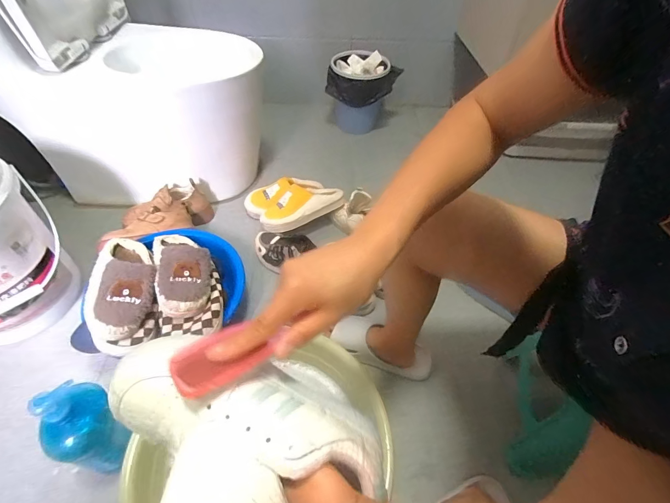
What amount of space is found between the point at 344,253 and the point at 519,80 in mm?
228

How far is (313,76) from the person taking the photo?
4.542 ft

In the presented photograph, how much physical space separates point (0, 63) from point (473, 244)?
3.407 feet

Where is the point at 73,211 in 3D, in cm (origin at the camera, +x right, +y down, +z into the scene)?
(-78.2, -11.9, 101.1)

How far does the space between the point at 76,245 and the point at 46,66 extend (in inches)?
17.11

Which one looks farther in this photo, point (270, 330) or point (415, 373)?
point (415, 373)

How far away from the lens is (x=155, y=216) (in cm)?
87.6

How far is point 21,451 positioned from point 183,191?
0.66 m

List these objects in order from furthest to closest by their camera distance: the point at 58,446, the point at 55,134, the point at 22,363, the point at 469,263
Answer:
1. the point at 55,134
2. the point at 22,363
3. the point at 58,446
4. the point at 469,263

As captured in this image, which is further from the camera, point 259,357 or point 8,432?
point 8,432

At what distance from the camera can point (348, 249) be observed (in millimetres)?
303

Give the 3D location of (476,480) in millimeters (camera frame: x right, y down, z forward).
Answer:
(261, 423, 627)

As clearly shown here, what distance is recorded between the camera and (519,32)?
0.88 m

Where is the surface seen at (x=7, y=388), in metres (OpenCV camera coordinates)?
(-0.685, 0.286, 0.708)

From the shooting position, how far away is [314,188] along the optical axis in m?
1.04

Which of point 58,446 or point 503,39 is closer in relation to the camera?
point 58,446

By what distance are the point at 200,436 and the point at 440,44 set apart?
1.47m

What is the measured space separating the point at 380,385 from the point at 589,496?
441 mm

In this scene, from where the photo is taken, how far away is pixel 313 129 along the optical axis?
1324mm

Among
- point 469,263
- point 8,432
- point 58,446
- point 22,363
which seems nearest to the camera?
point 469,263

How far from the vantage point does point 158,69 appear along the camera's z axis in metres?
1.00

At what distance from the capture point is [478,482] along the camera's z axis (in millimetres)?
624

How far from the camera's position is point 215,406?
10.21 inches
